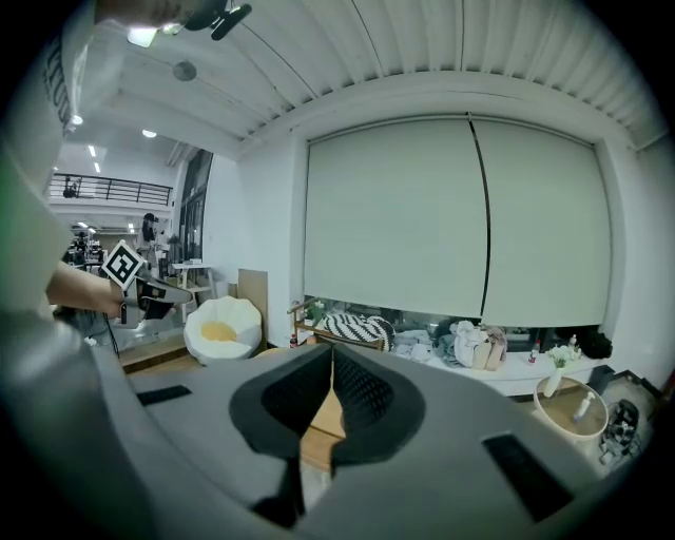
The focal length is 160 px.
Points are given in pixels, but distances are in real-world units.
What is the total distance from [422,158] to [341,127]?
95.4cm

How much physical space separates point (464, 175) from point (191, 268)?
3182 mm

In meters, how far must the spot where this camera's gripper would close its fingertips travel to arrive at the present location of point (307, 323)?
1.178

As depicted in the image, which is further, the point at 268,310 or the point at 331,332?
the point at 268,310

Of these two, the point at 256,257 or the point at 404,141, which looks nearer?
the point at 404,141

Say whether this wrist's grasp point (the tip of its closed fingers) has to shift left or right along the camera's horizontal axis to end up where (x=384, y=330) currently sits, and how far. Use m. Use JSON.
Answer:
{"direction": "right", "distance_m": 0.347}

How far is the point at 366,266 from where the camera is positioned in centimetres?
146.6

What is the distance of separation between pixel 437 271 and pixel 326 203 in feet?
4.117

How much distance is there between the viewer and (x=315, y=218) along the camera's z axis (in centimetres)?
169.1

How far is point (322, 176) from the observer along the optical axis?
162.1 cm

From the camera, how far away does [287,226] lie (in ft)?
5.237

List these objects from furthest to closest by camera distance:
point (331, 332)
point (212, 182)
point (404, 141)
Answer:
point (212, 182)
point (404, 141)
point (331, 332)

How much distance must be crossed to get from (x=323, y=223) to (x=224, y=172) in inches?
90.52

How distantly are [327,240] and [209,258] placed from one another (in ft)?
8.141

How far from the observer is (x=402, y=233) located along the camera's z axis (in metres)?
1.302

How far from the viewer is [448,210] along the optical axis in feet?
3.643

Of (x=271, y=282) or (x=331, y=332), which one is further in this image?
(x=271, y=282)

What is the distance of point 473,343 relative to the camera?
0.937m

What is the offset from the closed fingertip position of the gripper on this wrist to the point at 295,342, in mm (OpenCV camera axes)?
(-292, 523, 1045)

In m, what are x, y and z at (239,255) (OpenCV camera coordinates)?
(-1.322, -0.169, 2.043)

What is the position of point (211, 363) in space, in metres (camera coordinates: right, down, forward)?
(-1.210, 0.941, 1.199)

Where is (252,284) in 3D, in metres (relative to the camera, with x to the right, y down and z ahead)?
(-1.048, 0.210, 1.910)

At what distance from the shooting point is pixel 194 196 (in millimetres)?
3540

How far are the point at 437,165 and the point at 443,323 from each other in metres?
1.541

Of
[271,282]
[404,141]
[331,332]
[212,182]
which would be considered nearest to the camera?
[331,332]

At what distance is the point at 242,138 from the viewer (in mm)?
1847

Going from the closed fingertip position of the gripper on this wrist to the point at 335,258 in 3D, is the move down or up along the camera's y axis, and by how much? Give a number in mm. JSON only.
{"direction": "up", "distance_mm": 143}
